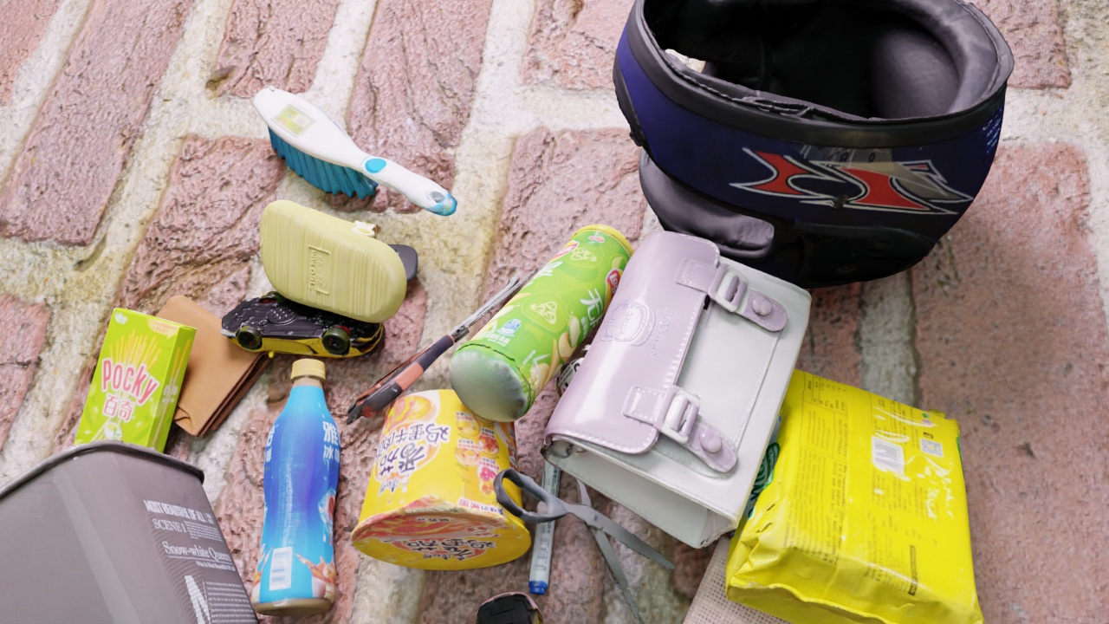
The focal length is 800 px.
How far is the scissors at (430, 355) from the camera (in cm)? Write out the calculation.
Opposite edges: (348, 423), (517, 276)
True size parallel to the image plane: about 20.2 cm
Size in pixels = sqrt((517 - 348)^2 + (423 - 276)^2) = 224 px
Distance = focal length * true size / size in pixels = 800 * 20.2 / 224 = 72.1 cm
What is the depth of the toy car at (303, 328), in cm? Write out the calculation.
Opposite edges: (227, 313), (378, 348)
True size parallel to the image plane: about 14.9 cm
Size in pixels = sqrt((378 - 227)^2 + (348 - 313)^2) = 155 px
Distance = focal length * true size / size in pixels = 800 * 14.9 / 155 = 76.9 cm
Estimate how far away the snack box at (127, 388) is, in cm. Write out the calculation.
Opposite edges: (155, 316), (120, 441)
True size parallel to the image plane: about 12.1 cm
Size in pixels = sqrt((155 - 120)^2 + (441 - 316)^2) = 130 px
Distance = focal length * true size / size in pixels = 800 * 12.1 / 130 = 74.5 cm
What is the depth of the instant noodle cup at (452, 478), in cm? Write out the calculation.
Opposite edges: (440, 388), (440, 570)
True size parallel to the image plane: about 14.6 cm
Size in pixels = 570 - 388 = 182 px
Distance = focal length * true size / size in pixels = 800 * 14.6 / 182 = 64.2 cm
